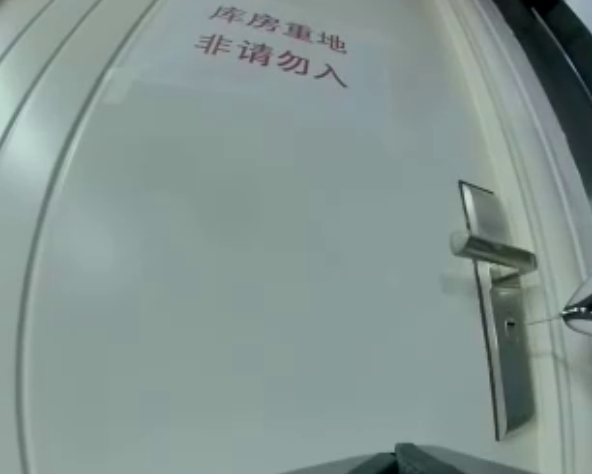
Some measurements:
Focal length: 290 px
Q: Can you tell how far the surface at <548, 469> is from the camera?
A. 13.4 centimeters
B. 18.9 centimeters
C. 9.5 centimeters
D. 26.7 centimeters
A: B
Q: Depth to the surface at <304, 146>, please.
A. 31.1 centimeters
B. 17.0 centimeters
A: A
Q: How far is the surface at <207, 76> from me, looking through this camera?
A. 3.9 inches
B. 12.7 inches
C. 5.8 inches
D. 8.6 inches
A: B
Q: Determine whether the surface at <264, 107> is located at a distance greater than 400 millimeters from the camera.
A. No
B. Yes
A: A
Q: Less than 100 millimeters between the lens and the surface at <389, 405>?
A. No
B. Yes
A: A
